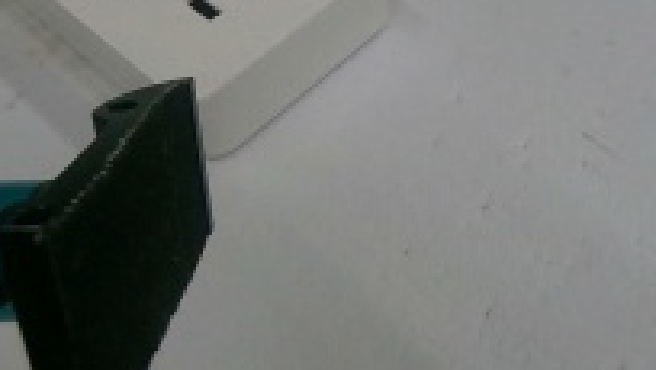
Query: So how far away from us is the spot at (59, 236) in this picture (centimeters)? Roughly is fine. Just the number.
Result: 8
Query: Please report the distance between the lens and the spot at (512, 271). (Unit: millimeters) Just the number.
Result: 197
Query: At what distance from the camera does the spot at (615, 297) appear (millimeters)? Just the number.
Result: 190
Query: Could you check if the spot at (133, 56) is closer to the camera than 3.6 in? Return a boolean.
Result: false
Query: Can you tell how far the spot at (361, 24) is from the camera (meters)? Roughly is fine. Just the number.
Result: 0.24
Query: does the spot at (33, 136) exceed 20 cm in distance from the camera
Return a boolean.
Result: true
